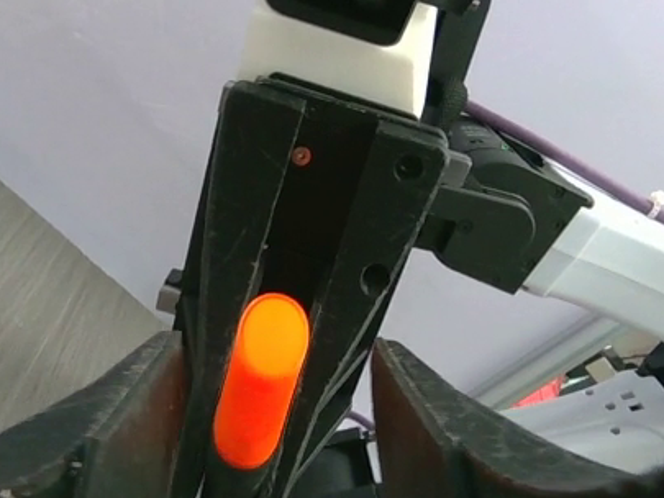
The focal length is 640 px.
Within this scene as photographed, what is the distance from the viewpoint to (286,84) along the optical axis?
0.190 metres

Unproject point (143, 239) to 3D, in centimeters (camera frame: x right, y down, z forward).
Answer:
(-19.6, -0.9, 65.6)

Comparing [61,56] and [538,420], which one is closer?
[538,420]

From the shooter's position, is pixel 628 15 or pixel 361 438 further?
pixel 628 15

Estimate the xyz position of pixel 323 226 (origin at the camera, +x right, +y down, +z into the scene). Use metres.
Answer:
(-0.003, -0.007, 0.197)

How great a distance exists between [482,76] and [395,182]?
46.4cm

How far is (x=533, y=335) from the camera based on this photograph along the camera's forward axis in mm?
769

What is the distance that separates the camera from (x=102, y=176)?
62.2 cm

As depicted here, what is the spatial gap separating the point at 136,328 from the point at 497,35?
423 millimetres

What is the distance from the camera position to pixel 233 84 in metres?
0.179

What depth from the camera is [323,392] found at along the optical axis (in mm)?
174

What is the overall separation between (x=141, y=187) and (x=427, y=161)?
19.76 inches

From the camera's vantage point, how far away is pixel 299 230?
198 mm

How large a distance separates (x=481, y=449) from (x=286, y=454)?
3.69 inches

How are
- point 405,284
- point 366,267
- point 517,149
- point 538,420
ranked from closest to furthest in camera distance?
point 366,267 < point 517,149 < point 538,420 < point 405,284

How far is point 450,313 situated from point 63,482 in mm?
702

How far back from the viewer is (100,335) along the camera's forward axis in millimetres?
533

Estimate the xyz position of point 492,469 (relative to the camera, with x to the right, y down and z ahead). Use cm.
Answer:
(1.8, 2.4, 7.2)

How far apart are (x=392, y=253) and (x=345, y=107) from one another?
44 mm

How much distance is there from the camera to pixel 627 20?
60.0cm

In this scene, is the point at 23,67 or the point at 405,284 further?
the point at 405,284

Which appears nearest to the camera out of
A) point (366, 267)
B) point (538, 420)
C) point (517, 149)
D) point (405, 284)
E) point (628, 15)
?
point (366, 267)

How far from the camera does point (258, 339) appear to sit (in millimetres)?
134
